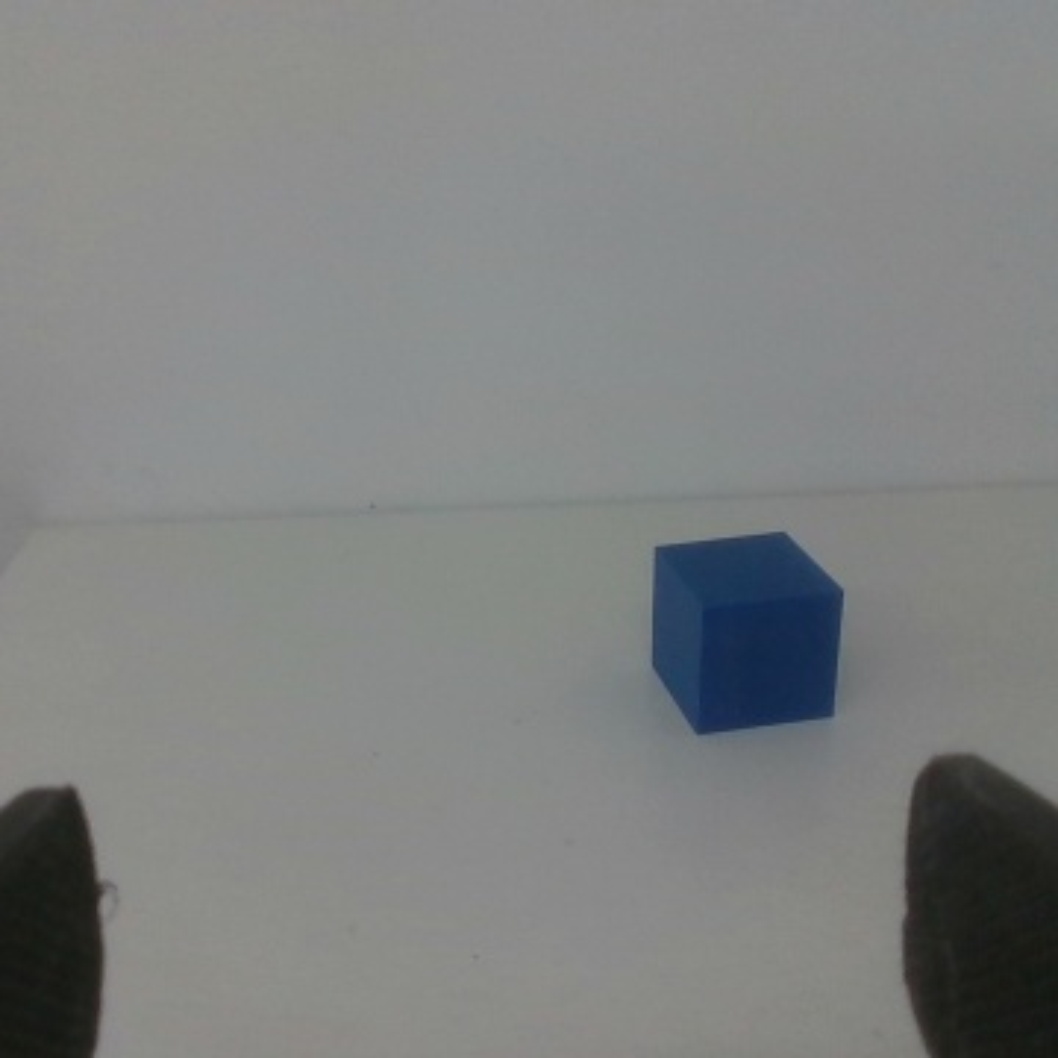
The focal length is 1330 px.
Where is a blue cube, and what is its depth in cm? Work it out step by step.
Pixel: (747, 601)
Opposite edges: (738, 540), (758, 724)
Span in pixels = sqrt((758 - 738)**2 + (724 - 540)**2) = 185 px
Actual span ~ 6.6 cm
Depth = focal length * actual span / span in pixels = 1330 * 6.6 / 185 = 47.4 cm
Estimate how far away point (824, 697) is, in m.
0.467
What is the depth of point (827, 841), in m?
0.411
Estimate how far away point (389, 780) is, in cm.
45.0
